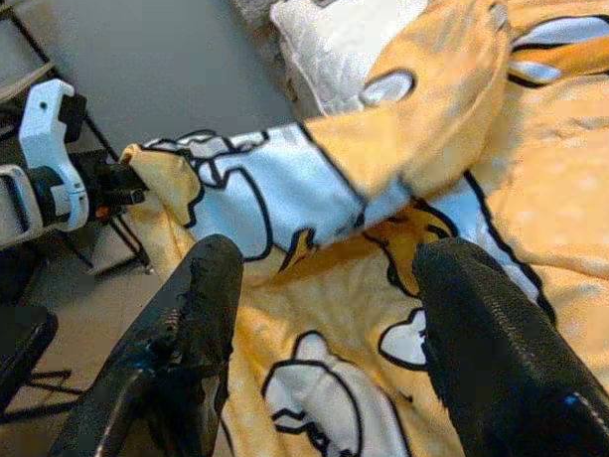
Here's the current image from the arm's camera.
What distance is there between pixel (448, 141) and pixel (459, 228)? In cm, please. 7.2 cm.
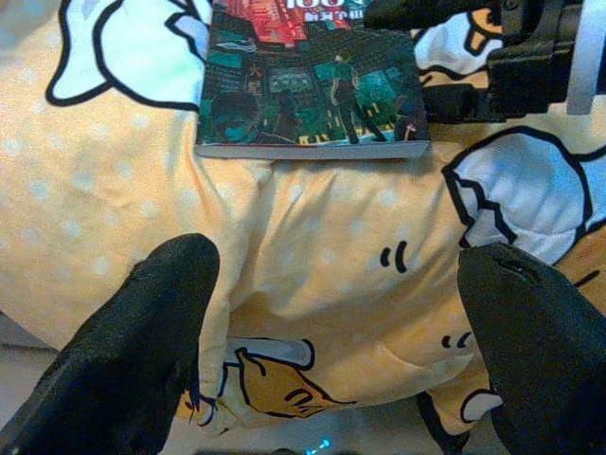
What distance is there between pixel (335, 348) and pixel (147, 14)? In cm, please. 33.3 cm.
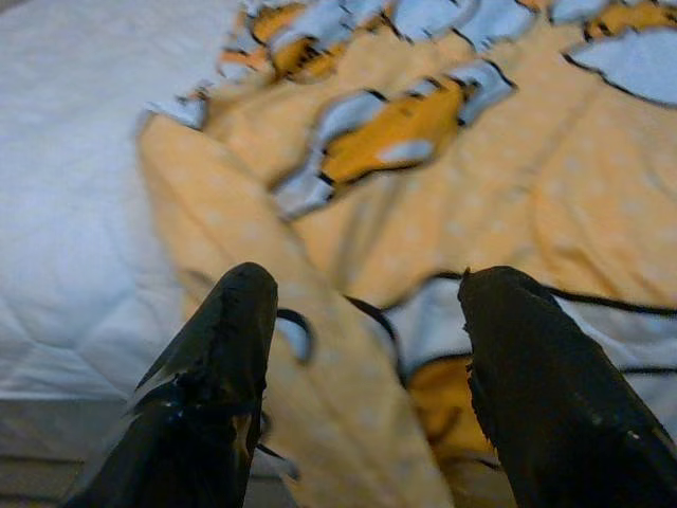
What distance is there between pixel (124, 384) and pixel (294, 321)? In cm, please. 20.3 cm.
